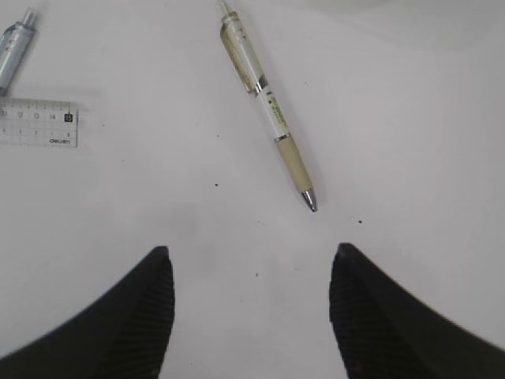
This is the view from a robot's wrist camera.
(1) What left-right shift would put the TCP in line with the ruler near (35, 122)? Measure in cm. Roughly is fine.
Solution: Approximately 14 centimeters left.
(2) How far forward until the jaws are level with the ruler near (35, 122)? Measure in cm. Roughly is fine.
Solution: 15 centimeters ahead.
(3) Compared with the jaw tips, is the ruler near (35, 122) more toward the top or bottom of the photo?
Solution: The ruler near (35, 122) is closer to the top edge than the jaw tips.
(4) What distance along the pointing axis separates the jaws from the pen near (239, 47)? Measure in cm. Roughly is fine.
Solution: Still 16 centimeters.
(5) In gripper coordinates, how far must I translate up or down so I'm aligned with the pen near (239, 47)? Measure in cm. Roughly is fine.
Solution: Move the gripper 5 centimeters up.
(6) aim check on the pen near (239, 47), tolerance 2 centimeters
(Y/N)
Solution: N.
